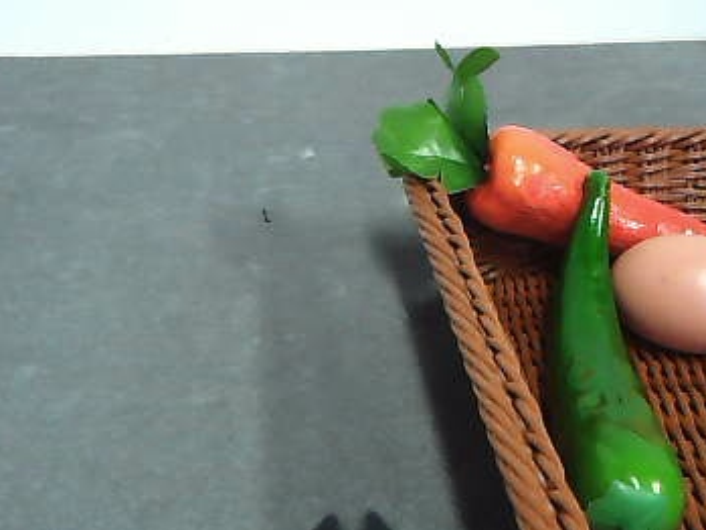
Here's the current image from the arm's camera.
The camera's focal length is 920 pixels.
If I'm looking through this camera, how far away is the basket seen at (500,377)? (in mm) -> 254
farther from camera: the pinkish-tan egg seen at (692,296) or the green pepper seen at (607,421)? -> pinkish-tan egg
Roughly how far is the basket seen at (500,377) from the pinkish-tan egg seen at (692,296) in the actual scene? (in mm) -> 114
How far apart are the spot at pixel (77,385) and the green pepper seen at (607,421) in real space, point to point? (in mm) -> 197
How far does the spot at pixel (579,75) lie from the point of view of this shot? (in mm) -> 703
